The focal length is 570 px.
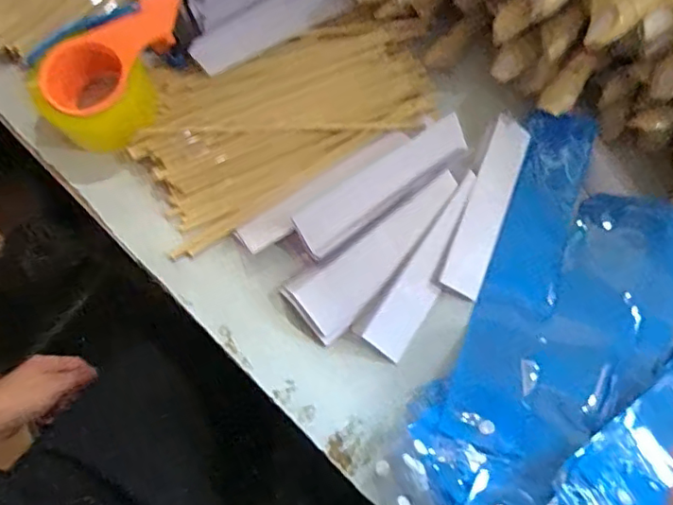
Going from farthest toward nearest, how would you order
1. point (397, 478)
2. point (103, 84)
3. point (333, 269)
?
point (103, 84) → point (333, 269) → point (397, 478)

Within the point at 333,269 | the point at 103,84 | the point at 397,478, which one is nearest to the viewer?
the point at 397,478

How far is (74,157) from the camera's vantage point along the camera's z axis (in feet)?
1.88

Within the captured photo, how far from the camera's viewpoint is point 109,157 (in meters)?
0.57

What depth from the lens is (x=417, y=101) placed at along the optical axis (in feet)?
1.92

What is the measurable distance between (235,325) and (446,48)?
14.00 inches

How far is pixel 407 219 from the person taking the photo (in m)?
0.53

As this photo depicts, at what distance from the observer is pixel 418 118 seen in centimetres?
58.0

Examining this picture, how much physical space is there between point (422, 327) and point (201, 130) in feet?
0.92

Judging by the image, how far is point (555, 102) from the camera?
545 millimetres

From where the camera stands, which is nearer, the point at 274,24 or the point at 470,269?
the point at 470,269

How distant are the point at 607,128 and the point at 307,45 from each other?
0.32 m

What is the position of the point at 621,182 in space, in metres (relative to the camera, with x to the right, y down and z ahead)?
(0.279, -0.069, 0.561)

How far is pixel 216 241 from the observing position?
53.8 centimetres

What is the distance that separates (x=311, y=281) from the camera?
512 mm

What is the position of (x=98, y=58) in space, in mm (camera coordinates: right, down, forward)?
(-229, -187, 552)

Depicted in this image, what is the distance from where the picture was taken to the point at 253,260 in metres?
0.54

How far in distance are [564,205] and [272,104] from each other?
1.001ft

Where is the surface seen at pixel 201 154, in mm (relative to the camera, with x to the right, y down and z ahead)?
(-129, -94, 548)

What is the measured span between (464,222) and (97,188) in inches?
14.11

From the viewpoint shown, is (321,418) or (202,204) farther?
(202,204)

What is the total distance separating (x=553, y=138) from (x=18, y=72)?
1.831 feet
